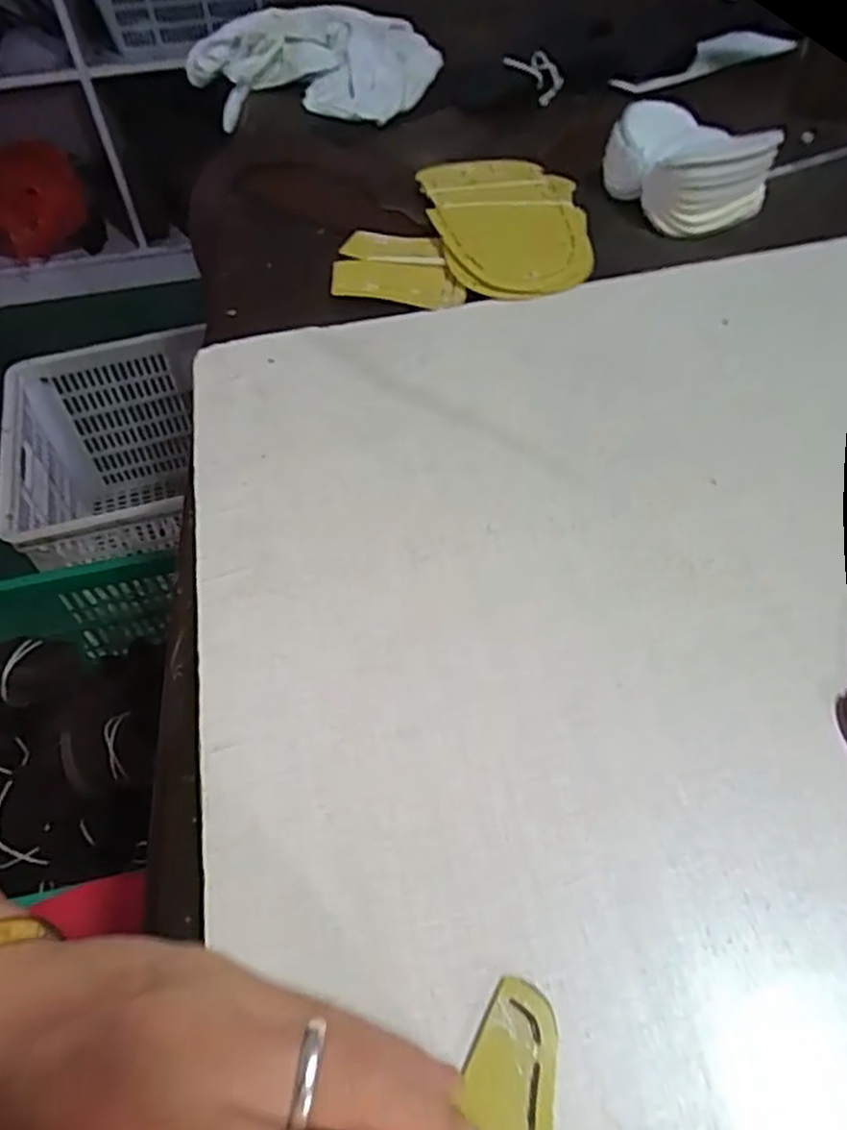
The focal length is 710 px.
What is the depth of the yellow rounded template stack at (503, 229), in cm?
48.0
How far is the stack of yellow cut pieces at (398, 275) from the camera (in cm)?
45.3
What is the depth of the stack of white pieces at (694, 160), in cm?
49.6
